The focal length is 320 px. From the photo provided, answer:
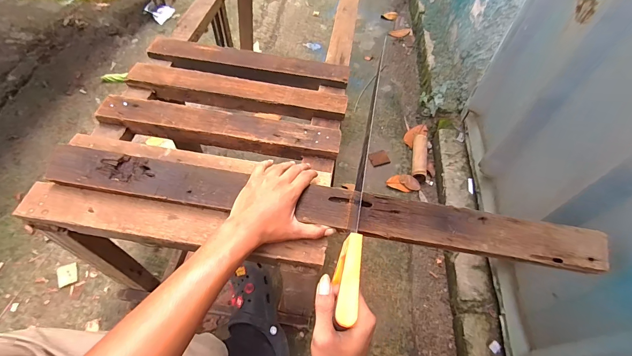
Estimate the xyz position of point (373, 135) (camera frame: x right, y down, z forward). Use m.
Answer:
(0.216, -0.158, 1.194)

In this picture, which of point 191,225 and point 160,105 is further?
point 160,105

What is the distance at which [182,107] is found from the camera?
1.998 feet

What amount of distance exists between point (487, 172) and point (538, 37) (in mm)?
347

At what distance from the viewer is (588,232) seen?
470 millimetres

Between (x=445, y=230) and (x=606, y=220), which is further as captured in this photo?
(x=606, y=220)

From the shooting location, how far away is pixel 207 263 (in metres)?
0.37

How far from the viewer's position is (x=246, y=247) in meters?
0.40

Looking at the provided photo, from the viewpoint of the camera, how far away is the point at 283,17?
1.62 m

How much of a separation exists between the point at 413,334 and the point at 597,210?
1.632ft

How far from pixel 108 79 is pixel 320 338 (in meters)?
1.35

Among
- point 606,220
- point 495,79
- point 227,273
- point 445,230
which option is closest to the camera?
point 227,273

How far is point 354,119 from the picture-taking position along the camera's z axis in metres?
1.23

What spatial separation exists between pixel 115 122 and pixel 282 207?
393 millimetres

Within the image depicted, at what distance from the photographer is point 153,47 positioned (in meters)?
0.73

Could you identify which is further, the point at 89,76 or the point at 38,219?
the point at 89,76

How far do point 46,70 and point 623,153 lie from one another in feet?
5.78

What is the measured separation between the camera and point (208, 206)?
48.1 cm

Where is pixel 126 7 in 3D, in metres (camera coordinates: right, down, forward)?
(-0.940, -0.845, 1.574)

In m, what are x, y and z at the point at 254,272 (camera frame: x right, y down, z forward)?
(-0.135, 0.206, 0.693)

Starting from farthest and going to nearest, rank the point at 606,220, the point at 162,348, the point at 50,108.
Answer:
the point at 50,108
the point at 606,220
the point at 162,348

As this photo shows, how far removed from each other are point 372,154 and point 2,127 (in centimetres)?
127.0

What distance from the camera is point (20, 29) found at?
4.545 feet
